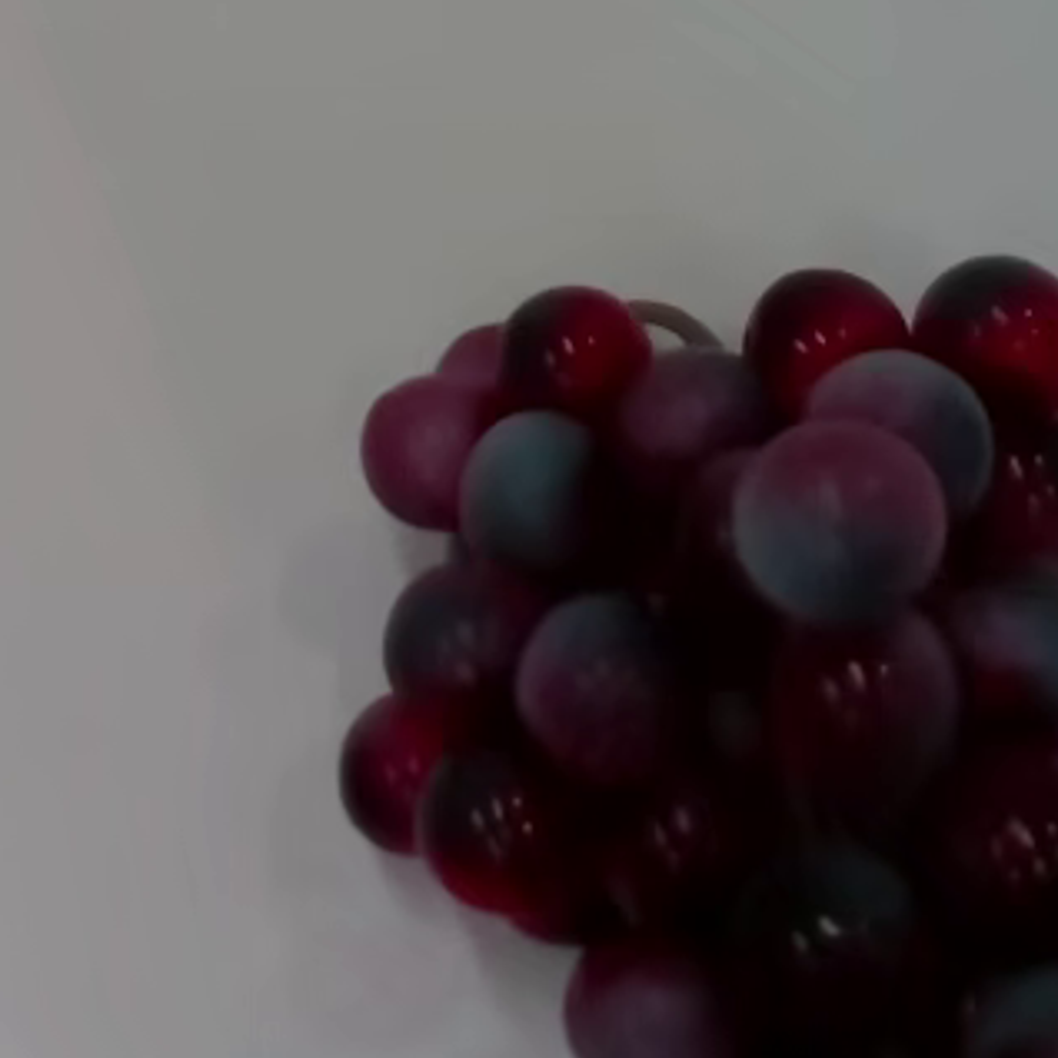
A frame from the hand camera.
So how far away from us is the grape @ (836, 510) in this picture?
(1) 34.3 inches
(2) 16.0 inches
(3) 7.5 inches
(3)
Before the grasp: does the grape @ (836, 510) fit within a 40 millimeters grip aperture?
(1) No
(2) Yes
(2)
